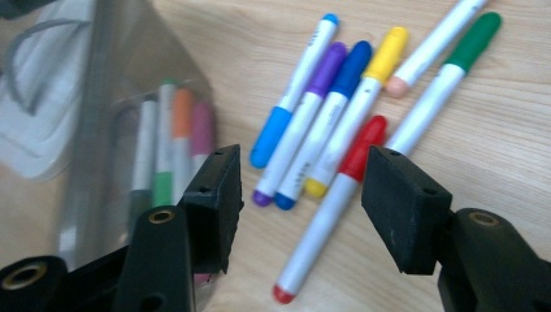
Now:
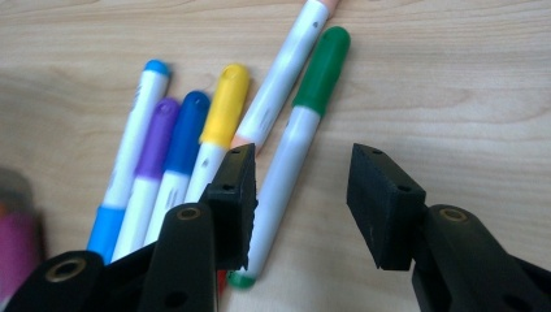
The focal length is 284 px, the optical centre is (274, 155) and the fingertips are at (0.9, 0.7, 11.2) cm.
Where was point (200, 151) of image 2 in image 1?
[361, 83]
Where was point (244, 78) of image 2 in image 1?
[406, 38]
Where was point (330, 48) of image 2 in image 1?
[485, 26]
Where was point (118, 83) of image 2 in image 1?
[290, 28]
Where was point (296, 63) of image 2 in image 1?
[452, 33]
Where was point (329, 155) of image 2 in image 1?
[463, 106]
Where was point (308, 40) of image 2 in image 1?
[466, 18]
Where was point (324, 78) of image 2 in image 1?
[475, 46]
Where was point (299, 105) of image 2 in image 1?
[450, 63]
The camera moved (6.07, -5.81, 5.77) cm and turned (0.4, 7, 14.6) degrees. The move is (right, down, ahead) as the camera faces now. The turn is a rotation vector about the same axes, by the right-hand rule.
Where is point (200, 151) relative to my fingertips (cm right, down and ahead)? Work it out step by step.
In image 1: (361, 83)
Lens distortion: small
With the camera's turn undone = (361, 83) rotated by (-0.4, -7, -14.6) degrees = (305, 72)
Disparity in x = 305 - 200 = 105 px
Pixels from centre = 305 - 274 = 31 px
Depth = (focal length * move right - pixels from centre * move ahead) / disparity = (284 * 6.07 - 31 * 5.77) / 105 = (1723.88 - 178.87) / 105 = 1545.01 / 105 = 14.7 cm
Right of the camera = (x - centre x) * depth / focal length = (200 - 274) * 14.7 / 284 = -3.8 cm
Down from the camera = (y - centre y) * depth / focal length = (151 - 155) * 14.7 / 284 = -0.2 cm
From the fingertips = (right, down, depth) - fingertips = (-3.8, -0.2, 14.7) - (0.9, 0.7, 11.2) = (-4.7, -0.9, 3.5) cm
Would closing now pinch that exact spot? no
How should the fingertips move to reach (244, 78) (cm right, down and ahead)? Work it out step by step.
In image 1: (406, 38)
Lens distortion: small
With the camera's turn undone = (406, 38) rotated by (-0.4, -7, -14.6) degrees = (335, 21)
Disparity in x = 335 - 244 = 91 px
Pixels from centre = 335 - 274 = 61 px
Depth = (focal length * move right - pixels from centre * move ahead) / disparity = (284 * 6.07 - 61 * 5.77) / 91 = (1723.88 - 351.97) / 91 = 1371.91 / 91 = 15.1 cm
Right of the camera = (x - centre x) * depth / focal length = (244 - 274) * 15.1 / 284 = -1.6 cm
Down from the camera = (y - centre y) * depth / focal length = (78 - 155) * 15.1 / 284 = -4.1 cm
From the fingertips = (right, down, depth) - fingertips = (-1.6, -4.1, 15.1) - (0.9, 0.7, 11.2) = (-2.5, -4.8, 3.9) cm
Would closing now pinch that exact spot? no
